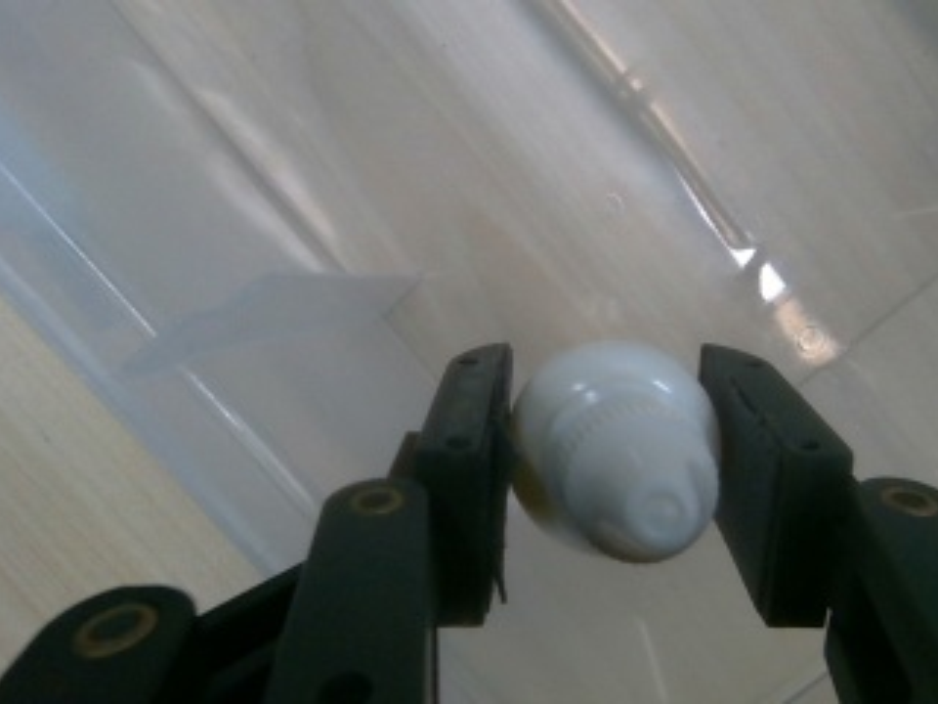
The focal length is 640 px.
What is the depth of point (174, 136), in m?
0.18
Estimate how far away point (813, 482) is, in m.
0.07
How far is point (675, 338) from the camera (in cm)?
18.1
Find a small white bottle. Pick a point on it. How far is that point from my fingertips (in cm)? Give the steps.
Where the fingertips would meet: pixel (594, 389), depth ~ 11.2 cm
Small white bottle: pixel (617, 420), depth ~ 7.8 cm
Forward = object depth - fingertip depth = 7.8 - 11.2 = -3.4 cm
Right of the fingertips ~ 0.0 cm
Down from the fingertips ~ 0.2 cm
Straight-line distance = sqrt(forward**2 + right**2 + down**2) = sqrt((-3.4)**2 + 0.0**2 + 0.2**2) = 3.4 cm
